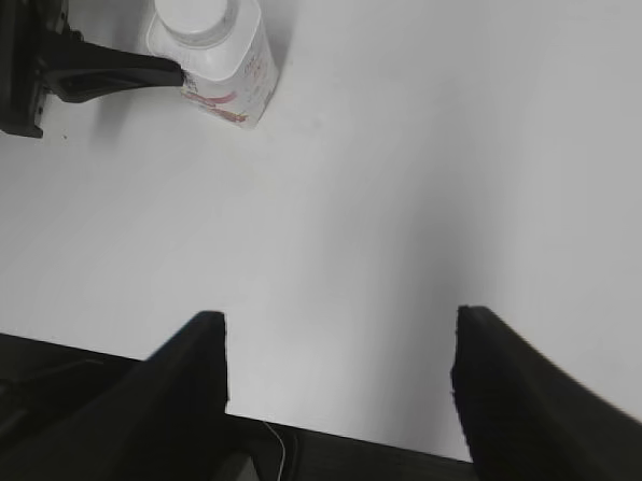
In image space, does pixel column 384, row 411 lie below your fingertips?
yes

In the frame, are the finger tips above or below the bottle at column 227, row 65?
below

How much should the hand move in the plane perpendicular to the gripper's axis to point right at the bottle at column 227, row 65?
6.1 centimetres to the left; 3.8 centimetres up

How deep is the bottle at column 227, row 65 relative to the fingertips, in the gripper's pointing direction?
21.8 centimetres

